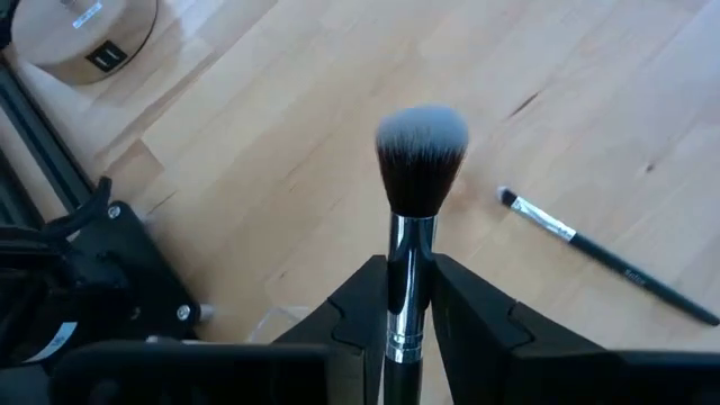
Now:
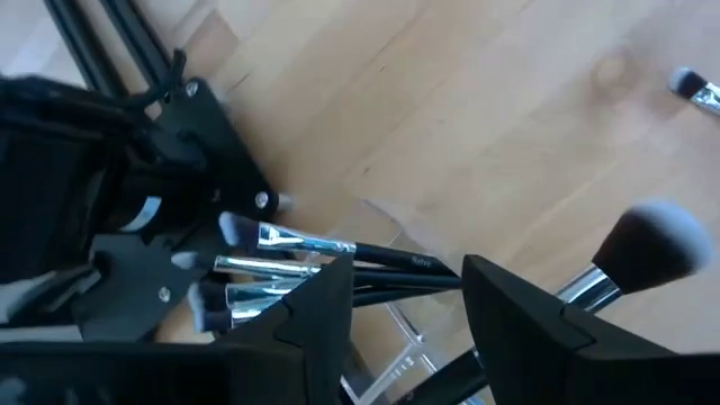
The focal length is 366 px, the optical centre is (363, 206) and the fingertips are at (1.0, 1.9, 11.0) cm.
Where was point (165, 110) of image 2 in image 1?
[84, 233]
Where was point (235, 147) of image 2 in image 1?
[156, 263]
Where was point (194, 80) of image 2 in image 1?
[116, 204]
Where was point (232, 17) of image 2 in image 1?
[156, 147]
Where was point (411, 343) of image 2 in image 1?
out of view
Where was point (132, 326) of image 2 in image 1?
out of view
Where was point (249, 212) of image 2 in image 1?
[171, 329]
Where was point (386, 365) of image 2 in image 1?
out of view
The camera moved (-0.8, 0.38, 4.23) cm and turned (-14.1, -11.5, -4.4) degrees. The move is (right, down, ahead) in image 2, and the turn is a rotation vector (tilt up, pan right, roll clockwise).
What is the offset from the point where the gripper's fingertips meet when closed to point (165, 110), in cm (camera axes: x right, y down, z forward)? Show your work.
In image 1: (84, 233)
Lens distortion: small, but the shift is too small to rely on once the turn is undone
Depth by eye ≈ 26.8 cm
Right of the camera = (x - centre x) × depth / focal length = (165 - 363) × 26.8 / 366 = -14.5 cm
Down from the camera = (y - centre y) × depth / focal length = (110 - 206) × 26.8 / 366 = -7.0 cm
Offset = (right, down, depth) - fingertips = (-14.5, -7.0, 26.8) - (1.0, 1.9, 11.0) = (-15.5, -8.9, 15.8) cm
If I closed now, would that point be between the fingertips? no
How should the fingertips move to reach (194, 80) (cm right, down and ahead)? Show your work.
In image 1: (116, 204)
Lens distortion: small
Corrected for the turn = (116, 204) rotated by (14.1, 11.5, 4.4) degrees = (209, 102)
Disparity in y = 102 - 80 = 22 px
Pixels from centre = 102 - 206 = -104 px
Depth = (focal length × move down - pixels from centre × move ahead) / disparity = (366 × 0.38 - (-104) × 4.23) / 22 = (139.08 - (-439.92)) / 22 = 579 / 22 = 26.3 cm
Right of the camera ≈ -12.3 cm
Down from the camera ≈ -9.2 cm
Offset = (right, down, depth) - fingertips = (-12.3, -9.2, 26.3) - (1.0, 1.9, 11.0) = (-13.3, -11.1, 15.3) cm
If I closed now, would that point be between the fingertips? no
